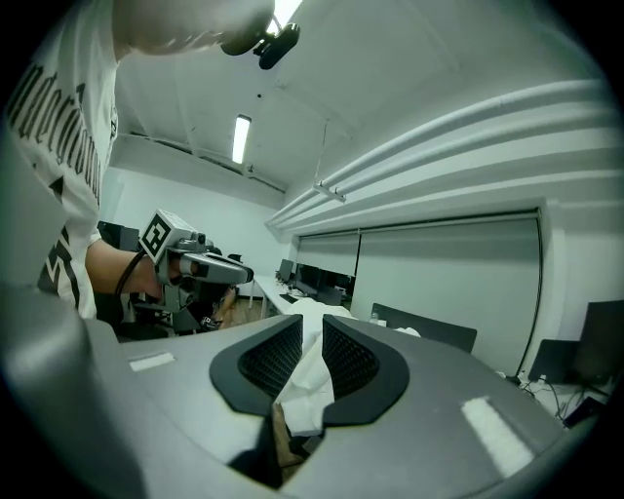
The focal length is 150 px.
### In this photo, does the point at (331, 157) lie less than 3 feet from the point the shot was taken from? True or false?
false

### Camera distance of the point at (383, 185)? Reply in plain English.
The point at (383, 185) sits about 4.3 feet away.

### Need depth of the point at (386, 237) from the camera. Reply in plain English.
The point at (386, 237) sits about 4.8 feet away.

### Does the point at (364, 209) lie farther from the camera than the point at (422, 274)? True or false?
true

